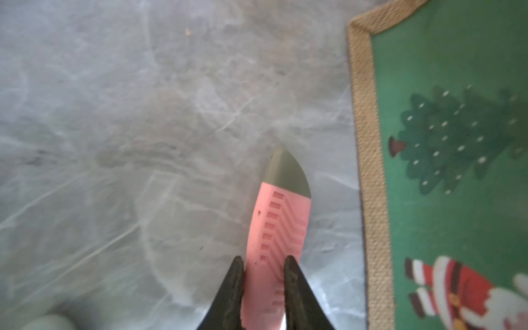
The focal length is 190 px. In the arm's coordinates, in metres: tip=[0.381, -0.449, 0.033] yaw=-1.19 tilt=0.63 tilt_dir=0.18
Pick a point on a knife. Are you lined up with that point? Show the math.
Knife: at (281, 217)
Spot straight below the gripper: (262, 267)
Offset right in the picture ≈ 0.009 m
Offset up in the picture ≈ 0.023 m
Picture right, in the arm's axes = (cos(yaw), sin(yaw)) = (cos(-1.19), sin(-1.19)) = (0.372, -0.928)
Picture up, in the arm's axes = (-sin(yaw), cos(yaw)) = (0.928, 0.372)
Move = offset right × picture right + offset up × picture up = 0.009 × (0.372, -0.928) + 0.023 × (0.928, 0.372) = (0.025, 0.000) m
New position = tip + move = (0.381, -0.449) + (0.025, 0.000) = (0.406, -0.449) m
Distance to move = √(0.025² + 0.000²) = 0.025 m
Lined up (within 0.02 m)? 0.025 ≥ 0.02, so no
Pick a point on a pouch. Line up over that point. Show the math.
Pouch: at (457, 200)
Spot straight below the gripper: (262, 267)
Offset right in the picture ≈ 0.100 m
Offset up in the picture ≈ 0.031 m
Picture right, in the arm's axes = (cos(yaw), sin(yaw)) = (cos(-1.19), sin(-1.19)) = (0.372, -0.928)
Picture up, in the arm's axes = (-sin(yaw), cos(yaw)) = (0.928, 0.372)
Move = offset right × picture right + offset up × picture up = 0.100 × (0.372, -0.928) + 0.031 × (0.928, 0.372) = (0.066, -0.081) m
New position = tip + move = (0.381, -0.449) + (0.066, -0.081) = (0.447, -0.530) m
Distance to move = √(0.066² + (-0.081)²) = 0.104 m
Lined up already (within 0.02 m)? 0.104 ≥ 0.02, so no
